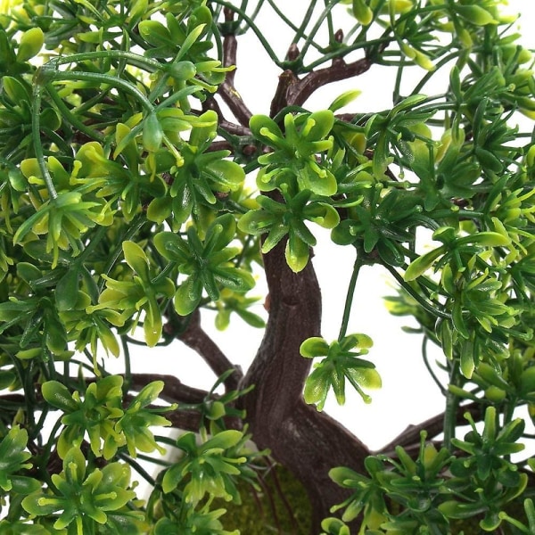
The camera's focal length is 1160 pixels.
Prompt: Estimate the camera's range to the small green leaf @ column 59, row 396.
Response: 37.9 cm

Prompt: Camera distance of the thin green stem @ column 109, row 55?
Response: 31.3 cm

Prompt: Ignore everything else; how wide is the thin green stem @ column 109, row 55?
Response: 0.2 cm

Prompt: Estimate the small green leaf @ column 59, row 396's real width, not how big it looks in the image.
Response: 0.7 cm

